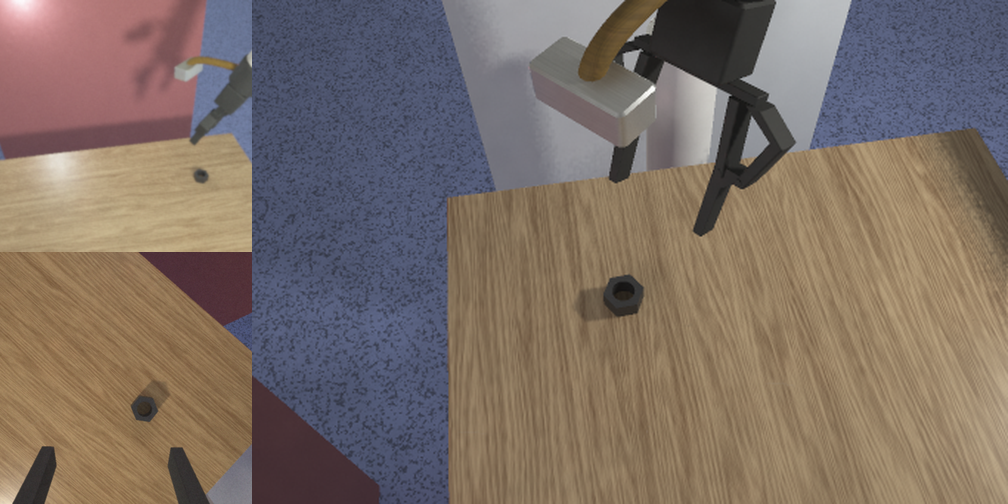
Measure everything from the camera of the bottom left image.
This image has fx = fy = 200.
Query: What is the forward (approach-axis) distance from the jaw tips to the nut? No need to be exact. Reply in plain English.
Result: Counting only the direction the gripper points, the nut is ahead of the jaw tips by 14cm.
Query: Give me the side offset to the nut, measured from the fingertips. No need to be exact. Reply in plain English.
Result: The TCP must translate sideways to align with the nut, by 5cm right.
